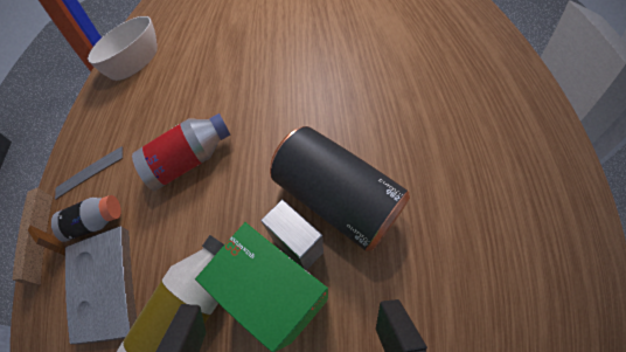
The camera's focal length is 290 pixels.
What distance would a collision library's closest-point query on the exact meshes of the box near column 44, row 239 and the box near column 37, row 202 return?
3.3 cm
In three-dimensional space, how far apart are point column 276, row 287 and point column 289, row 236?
5.7 cm
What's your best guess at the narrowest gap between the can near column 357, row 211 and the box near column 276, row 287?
5.2 cm
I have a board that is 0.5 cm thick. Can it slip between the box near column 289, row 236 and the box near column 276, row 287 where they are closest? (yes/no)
yes
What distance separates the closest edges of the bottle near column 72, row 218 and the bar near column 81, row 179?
5.7 cm
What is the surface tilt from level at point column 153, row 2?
0 deg
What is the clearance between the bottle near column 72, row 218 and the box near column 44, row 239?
0.8 cm
